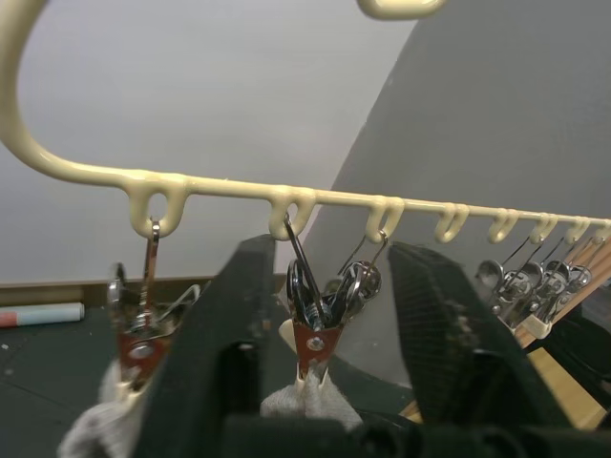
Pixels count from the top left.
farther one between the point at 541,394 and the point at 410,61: The point at 410,61
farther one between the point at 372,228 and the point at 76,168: The point at 372,228
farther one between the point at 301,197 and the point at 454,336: The point at 301,197
